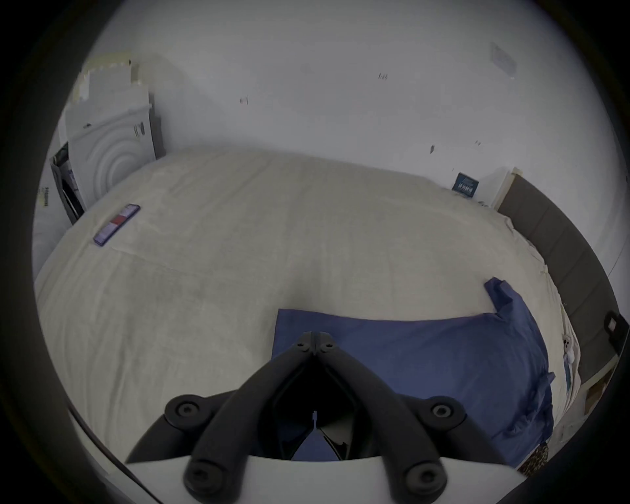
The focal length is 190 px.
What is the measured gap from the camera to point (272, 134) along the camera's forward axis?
0.805 m

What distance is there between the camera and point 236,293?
0.247 m

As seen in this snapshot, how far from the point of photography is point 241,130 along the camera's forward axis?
792 millimetres

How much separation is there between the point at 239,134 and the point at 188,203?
2.154ft

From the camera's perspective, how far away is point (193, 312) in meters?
0.213

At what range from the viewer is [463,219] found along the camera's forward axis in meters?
0.540

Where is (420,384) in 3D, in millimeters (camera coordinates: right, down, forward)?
(140, 177, 181)

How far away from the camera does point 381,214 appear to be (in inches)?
17.97

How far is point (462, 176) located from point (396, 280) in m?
0.987

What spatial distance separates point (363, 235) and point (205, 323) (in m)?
0.327

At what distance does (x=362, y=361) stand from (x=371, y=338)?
3.5 cm

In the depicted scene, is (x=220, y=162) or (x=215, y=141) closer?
(x=220, y=162)

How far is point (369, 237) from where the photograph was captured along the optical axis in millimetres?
380

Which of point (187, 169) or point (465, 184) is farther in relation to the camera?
point (465, 184)

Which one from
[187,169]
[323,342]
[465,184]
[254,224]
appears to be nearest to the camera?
[323,342]

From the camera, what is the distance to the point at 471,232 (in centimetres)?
48.0

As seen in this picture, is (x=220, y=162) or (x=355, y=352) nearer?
(x=355, y=352)

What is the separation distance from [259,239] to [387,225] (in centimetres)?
29.3

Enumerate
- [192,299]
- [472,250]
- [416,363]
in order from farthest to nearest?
[472,250] → [192,299] → [416,363]

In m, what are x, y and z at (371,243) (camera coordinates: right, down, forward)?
(0.114, -0.019, 0.367)

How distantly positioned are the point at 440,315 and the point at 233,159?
830 millimetres

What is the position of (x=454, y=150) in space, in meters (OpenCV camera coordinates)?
(0.745, -0.548, 0.713)

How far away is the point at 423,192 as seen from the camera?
2.151 ft
